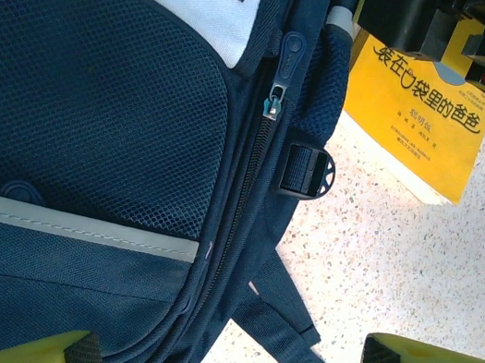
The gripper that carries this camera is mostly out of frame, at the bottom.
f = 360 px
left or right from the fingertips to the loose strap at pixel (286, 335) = right
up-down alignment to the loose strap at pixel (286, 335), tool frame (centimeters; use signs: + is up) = -11.6
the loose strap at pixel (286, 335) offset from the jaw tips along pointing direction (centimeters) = 12.2
